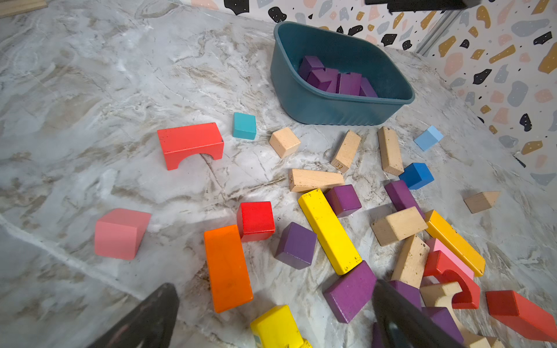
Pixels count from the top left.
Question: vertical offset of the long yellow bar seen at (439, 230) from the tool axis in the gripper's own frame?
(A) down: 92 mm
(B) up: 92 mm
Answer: A

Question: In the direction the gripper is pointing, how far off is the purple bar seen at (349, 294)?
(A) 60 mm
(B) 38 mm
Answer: A

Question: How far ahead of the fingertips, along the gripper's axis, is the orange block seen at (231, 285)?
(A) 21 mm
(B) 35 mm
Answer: B

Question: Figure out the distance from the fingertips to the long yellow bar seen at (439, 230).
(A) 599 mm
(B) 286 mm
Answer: B

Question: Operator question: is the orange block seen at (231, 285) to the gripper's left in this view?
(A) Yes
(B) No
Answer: A

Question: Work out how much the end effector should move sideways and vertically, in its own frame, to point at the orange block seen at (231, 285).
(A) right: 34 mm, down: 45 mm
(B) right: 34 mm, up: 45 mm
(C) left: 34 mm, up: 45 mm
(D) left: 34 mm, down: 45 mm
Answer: D

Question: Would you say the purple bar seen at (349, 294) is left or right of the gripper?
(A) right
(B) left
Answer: A

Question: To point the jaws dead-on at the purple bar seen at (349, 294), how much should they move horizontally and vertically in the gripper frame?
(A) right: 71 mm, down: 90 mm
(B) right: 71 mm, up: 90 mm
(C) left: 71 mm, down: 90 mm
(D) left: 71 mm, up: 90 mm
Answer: A

